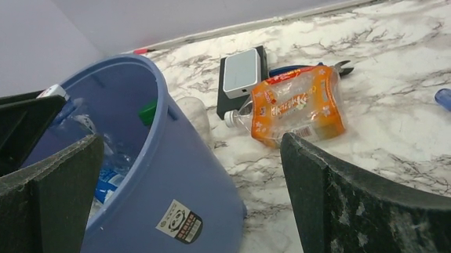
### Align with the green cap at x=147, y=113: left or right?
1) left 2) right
1) left

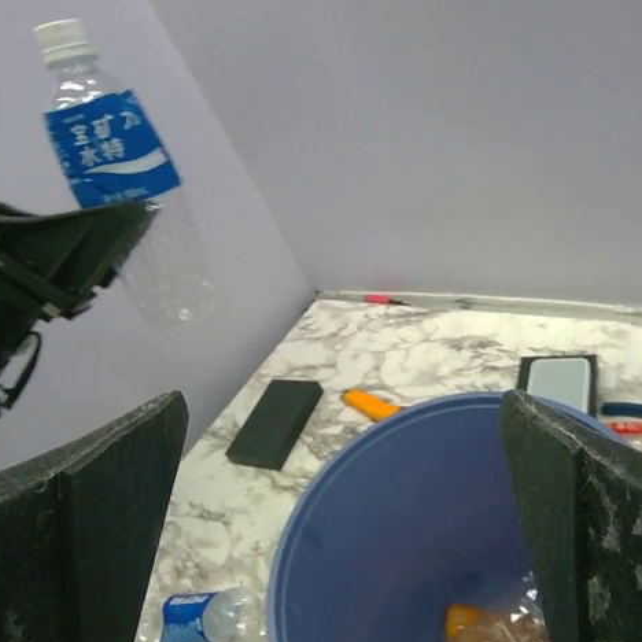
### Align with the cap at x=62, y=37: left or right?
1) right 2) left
2) left

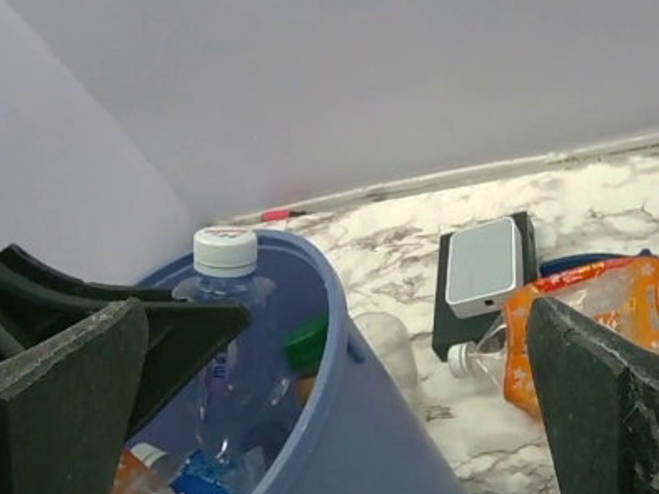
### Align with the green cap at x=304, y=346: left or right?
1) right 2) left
2) left

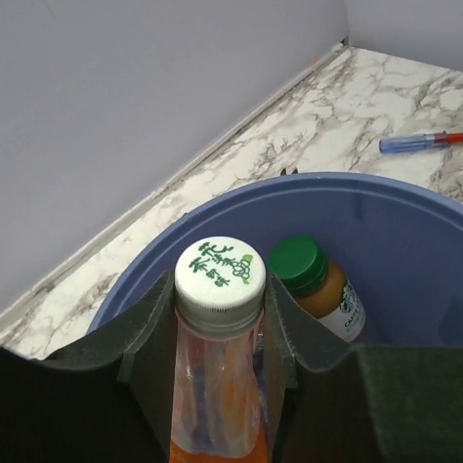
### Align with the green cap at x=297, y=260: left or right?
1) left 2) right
2) right

